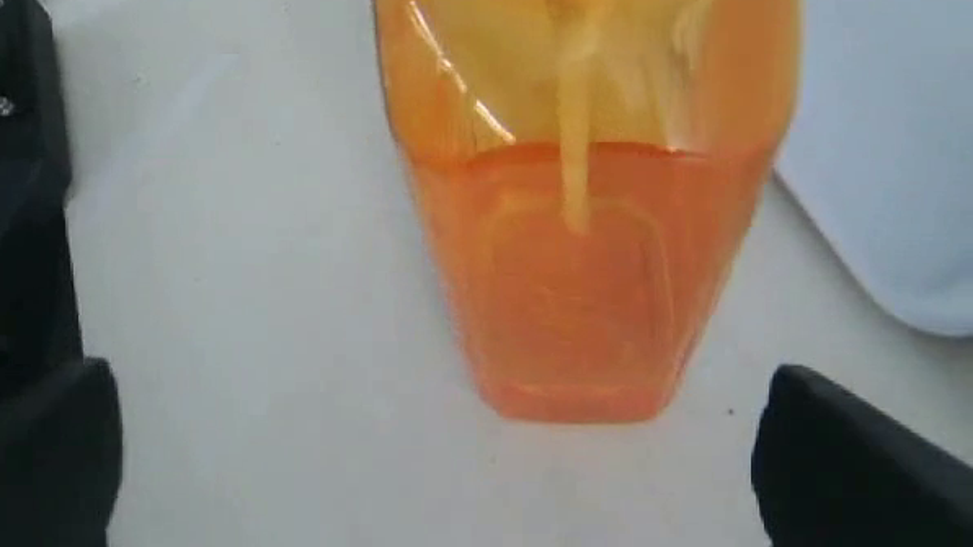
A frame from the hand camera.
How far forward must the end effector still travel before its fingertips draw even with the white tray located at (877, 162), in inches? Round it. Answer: I'd say 8 inches.
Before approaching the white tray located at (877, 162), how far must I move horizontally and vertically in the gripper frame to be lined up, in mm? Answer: Move 180 millimeters to the right and 29 millimeters down.
